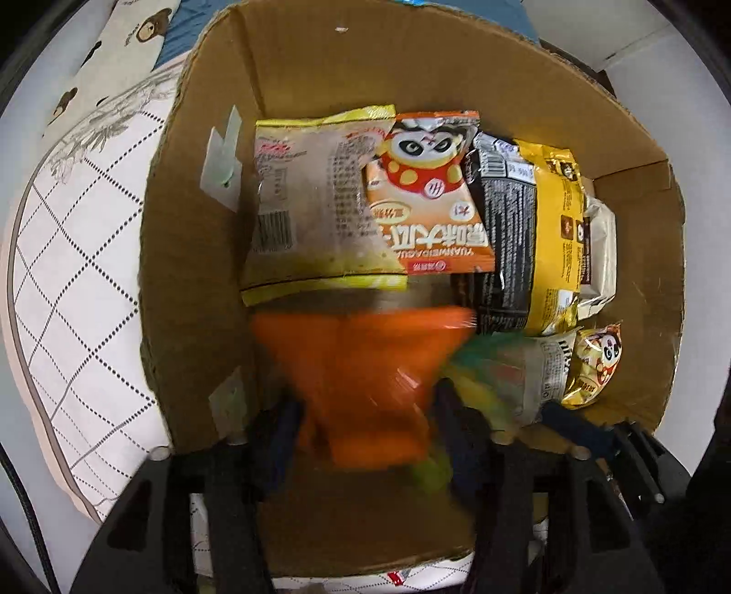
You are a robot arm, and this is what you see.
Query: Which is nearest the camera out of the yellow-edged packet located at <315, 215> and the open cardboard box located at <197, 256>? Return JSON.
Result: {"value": "open cardboard box"}
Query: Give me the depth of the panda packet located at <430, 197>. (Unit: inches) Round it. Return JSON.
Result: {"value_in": 6}
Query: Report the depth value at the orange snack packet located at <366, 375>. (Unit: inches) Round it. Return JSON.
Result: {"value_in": 3}
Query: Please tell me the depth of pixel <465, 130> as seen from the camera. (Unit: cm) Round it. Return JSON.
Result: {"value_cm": 14}
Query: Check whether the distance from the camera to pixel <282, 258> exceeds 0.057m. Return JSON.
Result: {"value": true}
